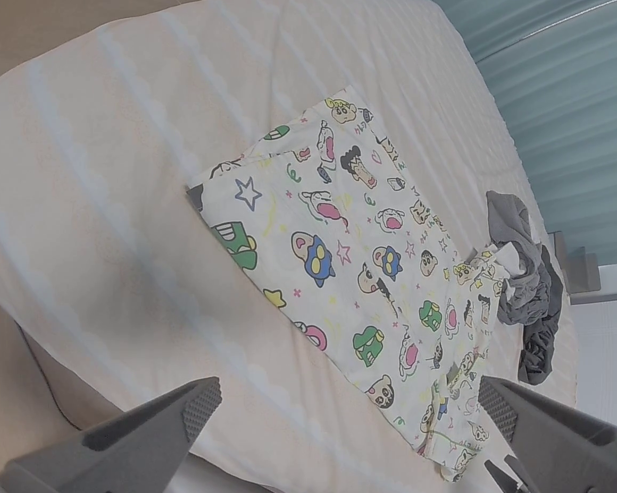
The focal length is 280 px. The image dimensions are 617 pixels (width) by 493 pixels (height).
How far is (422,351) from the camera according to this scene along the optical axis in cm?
34.5

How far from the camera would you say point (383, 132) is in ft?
1.30

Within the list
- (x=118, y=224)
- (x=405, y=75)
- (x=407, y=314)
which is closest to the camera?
(x=118, y=224)

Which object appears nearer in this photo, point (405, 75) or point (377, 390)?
point (377, 390)

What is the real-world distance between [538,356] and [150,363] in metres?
0.91

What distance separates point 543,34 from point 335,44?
1.28 meters

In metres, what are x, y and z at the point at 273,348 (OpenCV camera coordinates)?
(-0.033, 0.091, 0.242)

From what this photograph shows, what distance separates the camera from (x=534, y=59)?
0.89 meters

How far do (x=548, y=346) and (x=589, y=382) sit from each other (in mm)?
986

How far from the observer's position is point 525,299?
549mm

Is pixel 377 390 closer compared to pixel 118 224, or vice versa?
pixel 118 224

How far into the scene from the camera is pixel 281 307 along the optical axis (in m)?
0.24

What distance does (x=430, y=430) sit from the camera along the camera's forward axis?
1.043ft

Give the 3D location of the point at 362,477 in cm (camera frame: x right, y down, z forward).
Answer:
(5.7, 28.4, 27.2)

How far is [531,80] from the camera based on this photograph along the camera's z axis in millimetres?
972

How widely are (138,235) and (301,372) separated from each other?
18.6 centimetres

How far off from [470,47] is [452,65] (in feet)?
2.06

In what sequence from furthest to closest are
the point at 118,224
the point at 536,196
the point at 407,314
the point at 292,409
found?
the point at 536,196 → the point at 407,314 → the point at 292,409 → the point at 118,224

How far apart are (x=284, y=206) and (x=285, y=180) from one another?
0.105 feet

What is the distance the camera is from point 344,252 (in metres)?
0.30

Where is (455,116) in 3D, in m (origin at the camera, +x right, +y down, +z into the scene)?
(0.380, -0.350, 0.623)

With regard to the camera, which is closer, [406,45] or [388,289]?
[388,289]

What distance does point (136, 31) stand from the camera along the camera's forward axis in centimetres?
21.7
